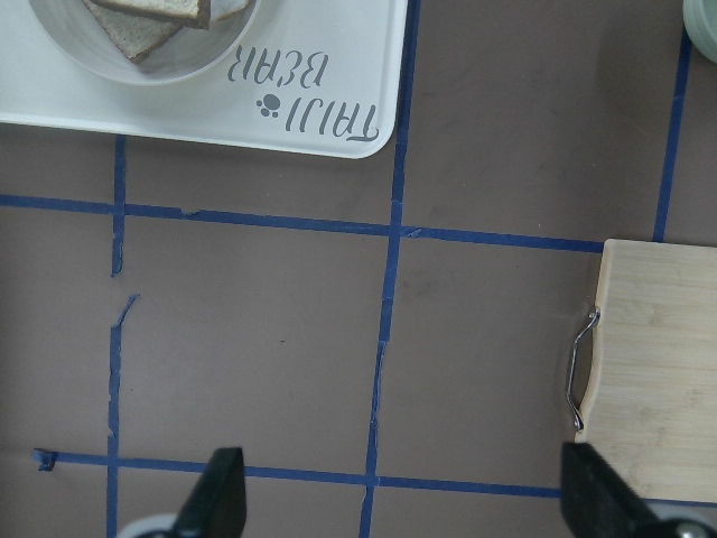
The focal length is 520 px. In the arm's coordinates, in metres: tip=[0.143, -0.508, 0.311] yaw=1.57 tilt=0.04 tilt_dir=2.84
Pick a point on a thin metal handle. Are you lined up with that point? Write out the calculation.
Thin metal handle: pixel (594, 318)
Going straight down, the gripper lands at: (371, 307)
Offset right in the picture ≈ 0.200 m
Offset up in the picture ≈ -0.014 m
Picture right, in the arm's axes = (cos(yaw), sin(yaw)) = (cos(1.57), sin(1.57)) = (0.001, 1.000)
Picture up, in the arm's axes = (-sin(yaw), cos(yaw)) = (-1.000, 0.001)
Move = offset right × picture right + offset up × picture up = 0.200 × (0.001, 1.000) + (-0.014) × (-1.000, 0.001) = (0.014, 0.200) m
Goal = tip + move = (0.143, -0.508) + (0.014, 0.200) = (0.157, -0.308) m
Length of the move = √(0.014² + 0.200²) = 0.200 m
Lined up (within 0.02 m)? 0.200 ≥ 0.02, so no
